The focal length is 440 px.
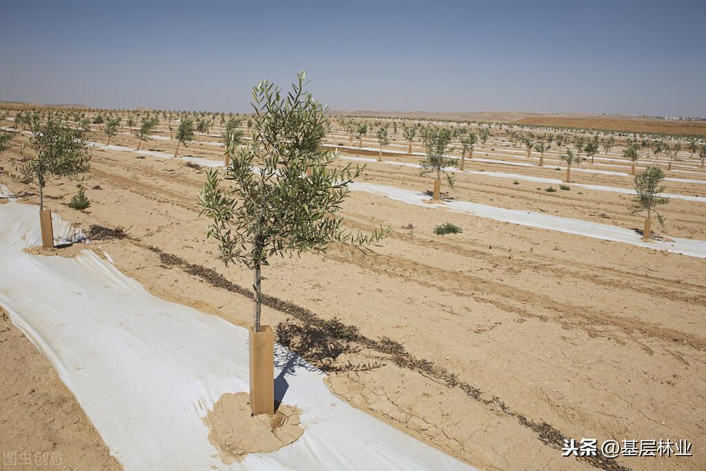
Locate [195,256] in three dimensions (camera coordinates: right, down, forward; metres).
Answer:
(-5.67, 0.76, 15.82)

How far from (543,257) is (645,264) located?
12.6 ft

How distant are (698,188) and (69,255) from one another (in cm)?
4456

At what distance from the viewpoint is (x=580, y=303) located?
43.7 ft

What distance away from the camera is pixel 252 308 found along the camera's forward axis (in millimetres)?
12125

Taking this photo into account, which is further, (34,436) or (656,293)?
(656,293)

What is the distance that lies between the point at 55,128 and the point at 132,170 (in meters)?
20.8

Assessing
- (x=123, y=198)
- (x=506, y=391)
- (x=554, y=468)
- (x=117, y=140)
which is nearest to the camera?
(x=554, y=468)

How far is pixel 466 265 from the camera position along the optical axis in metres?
16.3

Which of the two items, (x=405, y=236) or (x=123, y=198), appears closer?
(x=405, y=236)

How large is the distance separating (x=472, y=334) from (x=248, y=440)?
6.18 m

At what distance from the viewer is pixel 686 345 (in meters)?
11.1

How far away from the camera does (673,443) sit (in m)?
7.72

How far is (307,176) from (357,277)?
28.1 feet

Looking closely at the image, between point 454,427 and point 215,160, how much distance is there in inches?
1507

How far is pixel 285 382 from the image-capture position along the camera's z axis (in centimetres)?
863

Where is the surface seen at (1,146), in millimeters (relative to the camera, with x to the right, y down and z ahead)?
(-15993, -4037, 19984)

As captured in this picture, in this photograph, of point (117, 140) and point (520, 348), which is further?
point (117, 140)

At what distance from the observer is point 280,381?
863cm

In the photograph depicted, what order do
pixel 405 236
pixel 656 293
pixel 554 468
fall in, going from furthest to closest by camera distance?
1. pixel 405 236
2. pixel 656 293
3. pixel 554 468

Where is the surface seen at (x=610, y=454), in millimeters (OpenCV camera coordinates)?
(4352, 3705, 7422)

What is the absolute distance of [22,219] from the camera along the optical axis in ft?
61.2

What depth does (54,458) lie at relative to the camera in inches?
260
